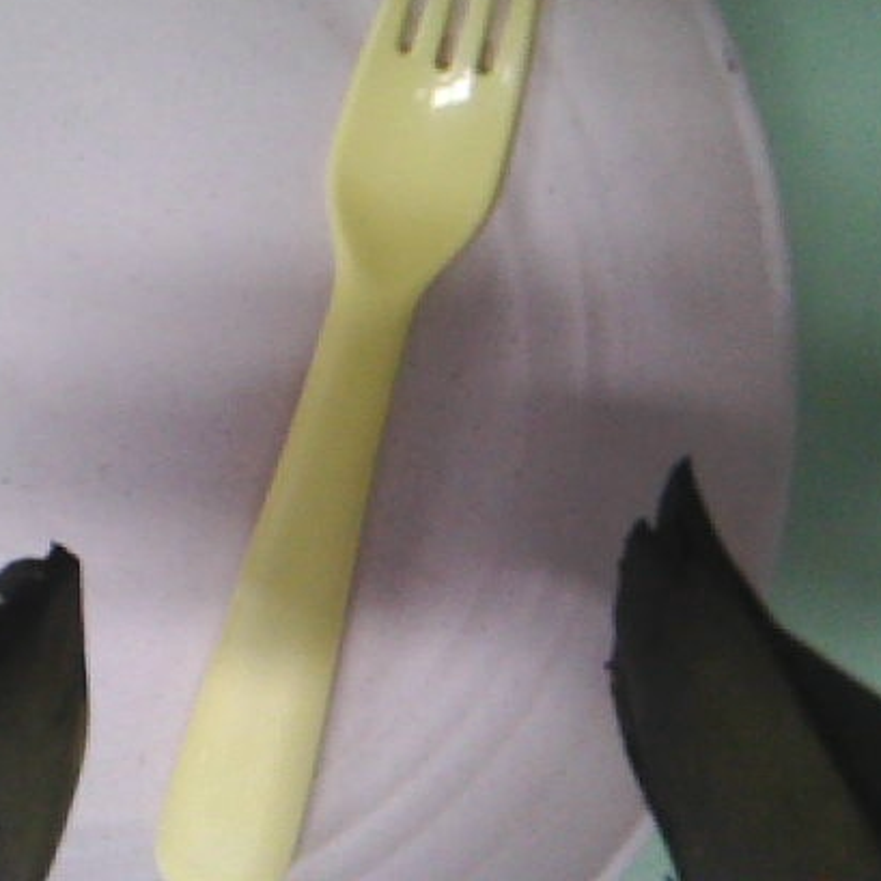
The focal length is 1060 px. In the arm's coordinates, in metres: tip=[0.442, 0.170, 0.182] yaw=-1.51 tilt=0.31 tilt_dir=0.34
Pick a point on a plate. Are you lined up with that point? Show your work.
Plate: pixel (39, 304)
Where the gripper would land: (371, 518)
Gap right in the image ≈ -0.052 m
Gap up in the image ≈ 0.035 m
Image right, in the arm's axes = (cos(yaw), sin(yaw)) = (cos(-1.51), sin(-1.51)) = (0.061, -0.998)
Image up, in the arm's axes = (-sin(yaw), cos(yaw)) = (0.998, 0.061)
Move = gap right × image right + gap up × image up = -0.052 × (0.061, -0.998) + 0.035 × (0.998, 0.061) = (0.032, 0.054) m
Goal = tip + move = (0.442, 0.170) + (0.032, 0.054) = (0.474, 0.224) m
Distance to move = √(0.032² + 0.054²) = 0.063 m
Lined up (within 0.02 m)? 0.063 ≥ 0.02, so no
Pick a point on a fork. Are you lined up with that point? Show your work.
Fork: pixel (427, 126)
Where the gripper would land: (371, 518)
Gap right in the image ≈ 0.011 m
Gap up in the image ≈ 0.061 m
Image right, in the arm's axes = (cos(yaw), sin(yaw)) = (cos(-1.51), sin(-1.51)) = (0.061, -0.998)
Image up, in the arm's axes = (-sin(yaw), cos(yaw)) = (0.998, 0.061)
Move = gap right × image right + gap up × image up = 0.011 × (0.061, -0.998) + 0.061 × (0.998, 0.061) = (0.062, -0.007) m
Goal = tip + move = (0.442, 0.170) + (0.062, -0.007) = (0.504, 0.163) m
Distance to move = √(0.062² + (-0.007)²) = 0.062 m
Lined up (within 0.02 m)? 0.062 ≥ 0.02, so no
